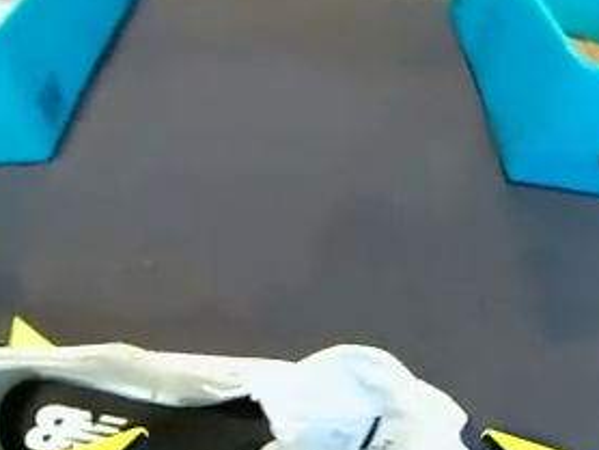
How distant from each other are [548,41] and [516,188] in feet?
0.447

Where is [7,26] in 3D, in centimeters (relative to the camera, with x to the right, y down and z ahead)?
(-21.5, -15.3, 26.2)

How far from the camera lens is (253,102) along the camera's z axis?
40.7 centimetres

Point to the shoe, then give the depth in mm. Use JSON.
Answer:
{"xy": [242, 444], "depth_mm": 232}

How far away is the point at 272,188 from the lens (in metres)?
0.354

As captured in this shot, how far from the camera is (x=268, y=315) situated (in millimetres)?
299

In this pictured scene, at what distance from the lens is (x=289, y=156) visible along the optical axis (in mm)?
373

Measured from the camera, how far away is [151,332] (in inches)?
11.32

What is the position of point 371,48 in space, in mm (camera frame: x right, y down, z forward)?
(76, -193, 464)

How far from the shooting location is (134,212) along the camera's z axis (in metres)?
0.338

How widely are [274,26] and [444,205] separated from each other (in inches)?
11.04

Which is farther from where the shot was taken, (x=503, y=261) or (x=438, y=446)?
(x=503, y=261)

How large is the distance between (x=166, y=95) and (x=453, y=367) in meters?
0.341

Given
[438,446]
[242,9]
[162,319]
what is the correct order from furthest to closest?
[242,9]
[162,319]
[438,446]

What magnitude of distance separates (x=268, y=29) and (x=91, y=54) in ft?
0.632

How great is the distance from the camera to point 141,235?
1.071 ft

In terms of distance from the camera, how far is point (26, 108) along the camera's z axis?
1.037 ft
